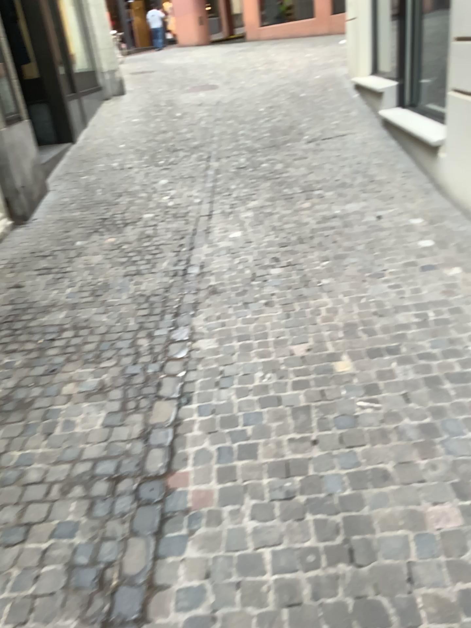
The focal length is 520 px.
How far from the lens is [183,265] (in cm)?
412

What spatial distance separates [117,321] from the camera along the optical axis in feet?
11.2

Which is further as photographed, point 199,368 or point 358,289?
point 358,289

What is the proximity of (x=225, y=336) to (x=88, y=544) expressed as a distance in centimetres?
146

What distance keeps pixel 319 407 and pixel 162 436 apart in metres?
0.73

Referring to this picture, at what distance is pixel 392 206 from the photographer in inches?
186

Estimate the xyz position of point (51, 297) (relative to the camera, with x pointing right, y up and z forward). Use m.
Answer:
(-1.38, 0.08, 3.91)

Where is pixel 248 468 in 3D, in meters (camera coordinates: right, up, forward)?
(0.05, -0.66, 2.10)

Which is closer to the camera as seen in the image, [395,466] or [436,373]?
[395,466]

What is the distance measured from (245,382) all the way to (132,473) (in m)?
0.74

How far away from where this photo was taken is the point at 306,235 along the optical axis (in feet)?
14.1

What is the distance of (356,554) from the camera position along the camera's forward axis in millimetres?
1684

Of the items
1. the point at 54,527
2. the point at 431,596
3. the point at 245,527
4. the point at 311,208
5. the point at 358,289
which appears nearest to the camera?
the point at 431,596

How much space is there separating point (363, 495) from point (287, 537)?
1.07 feet

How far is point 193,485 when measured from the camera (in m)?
2.06

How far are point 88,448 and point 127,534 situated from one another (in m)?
0.56

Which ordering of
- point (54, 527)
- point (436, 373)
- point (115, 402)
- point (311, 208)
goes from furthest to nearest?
point (311, 208) > point (115, 402) > point (436, 373) > point (54, 527)

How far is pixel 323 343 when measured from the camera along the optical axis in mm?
2836

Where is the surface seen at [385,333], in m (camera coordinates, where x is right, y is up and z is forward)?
(0.82, -0.14, 2.82)

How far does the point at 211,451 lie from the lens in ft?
7.27

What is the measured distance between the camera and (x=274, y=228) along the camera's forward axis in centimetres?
456

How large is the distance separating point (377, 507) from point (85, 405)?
5.00 feet

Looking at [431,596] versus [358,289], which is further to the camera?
[358,289]
